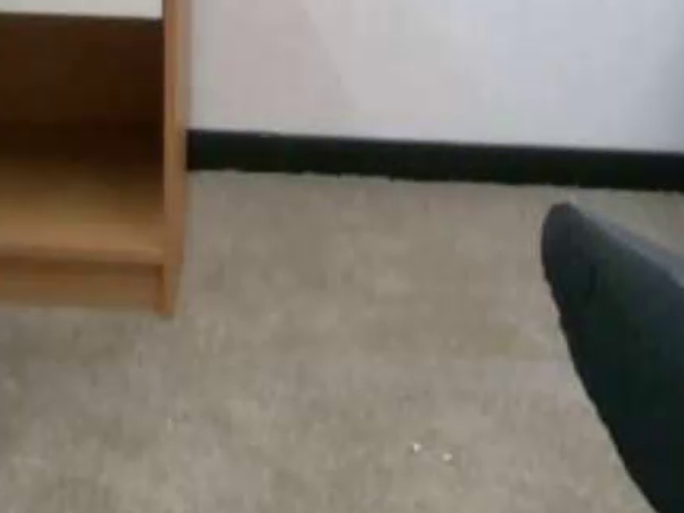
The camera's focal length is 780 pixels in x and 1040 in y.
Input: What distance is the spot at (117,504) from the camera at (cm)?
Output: Its depth is about 69.3 cm.
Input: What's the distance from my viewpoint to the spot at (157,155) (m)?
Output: About 1.057 m from the camera.
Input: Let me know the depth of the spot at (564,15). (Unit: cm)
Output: Somewhere near 118.1 cm.
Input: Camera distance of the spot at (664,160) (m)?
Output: Somewhere near 1.274 m.
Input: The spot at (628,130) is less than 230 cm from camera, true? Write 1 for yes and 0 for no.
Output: 1
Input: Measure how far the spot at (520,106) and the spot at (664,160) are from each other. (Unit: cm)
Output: About 22.7 cm.
